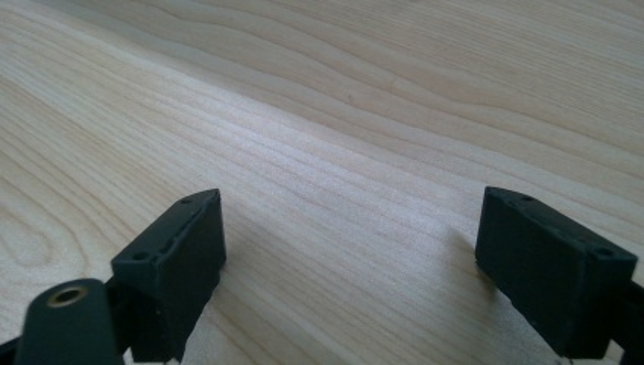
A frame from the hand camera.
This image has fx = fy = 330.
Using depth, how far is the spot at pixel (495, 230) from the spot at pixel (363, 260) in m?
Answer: 0.040
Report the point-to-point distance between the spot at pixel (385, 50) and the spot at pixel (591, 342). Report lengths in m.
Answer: 0.128
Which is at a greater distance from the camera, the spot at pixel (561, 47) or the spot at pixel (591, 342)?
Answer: spot at pixel (561, 47)
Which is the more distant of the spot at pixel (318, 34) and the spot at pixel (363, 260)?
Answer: spot at pixel (318, 34)
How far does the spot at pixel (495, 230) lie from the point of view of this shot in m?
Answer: 0.082
